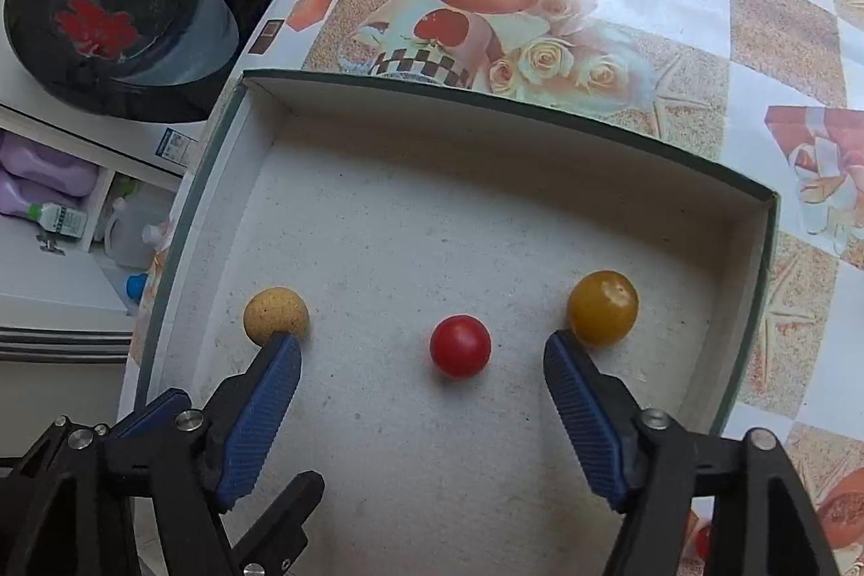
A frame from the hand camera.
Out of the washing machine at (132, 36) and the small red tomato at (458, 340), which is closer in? The nearer one is the small red tomato.
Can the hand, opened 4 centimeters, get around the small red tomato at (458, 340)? Yes.
